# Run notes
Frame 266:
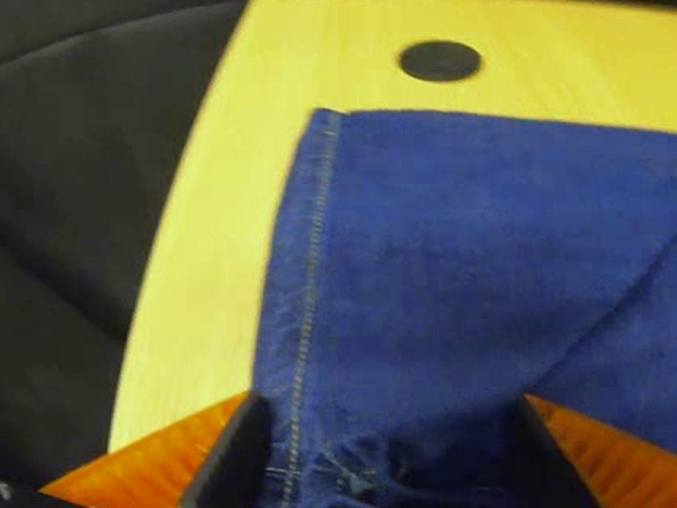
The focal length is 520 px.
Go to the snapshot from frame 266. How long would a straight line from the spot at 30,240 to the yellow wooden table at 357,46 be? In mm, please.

476 millimeters

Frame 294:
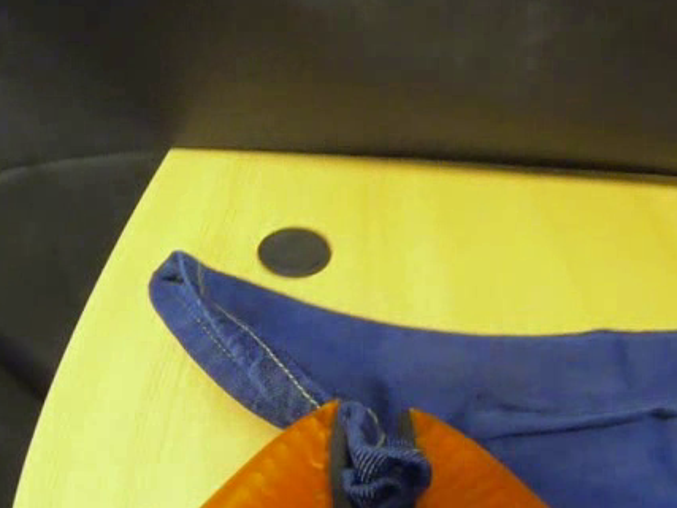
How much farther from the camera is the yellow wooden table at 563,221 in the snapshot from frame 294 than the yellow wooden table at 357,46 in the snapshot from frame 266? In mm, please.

111 millimeters

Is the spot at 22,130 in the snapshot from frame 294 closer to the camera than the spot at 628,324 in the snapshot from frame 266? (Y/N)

N

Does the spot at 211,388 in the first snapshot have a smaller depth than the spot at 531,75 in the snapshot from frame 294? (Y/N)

Y

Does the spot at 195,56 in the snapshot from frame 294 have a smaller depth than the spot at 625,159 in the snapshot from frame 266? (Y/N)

N

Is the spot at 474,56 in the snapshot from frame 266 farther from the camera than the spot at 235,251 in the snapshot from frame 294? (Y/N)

N

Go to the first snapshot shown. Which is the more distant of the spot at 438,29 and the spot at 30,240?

The spot at 30,240

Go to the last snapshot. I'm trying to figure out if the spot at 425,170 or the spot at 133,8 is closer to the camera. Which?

The spot at 133,8

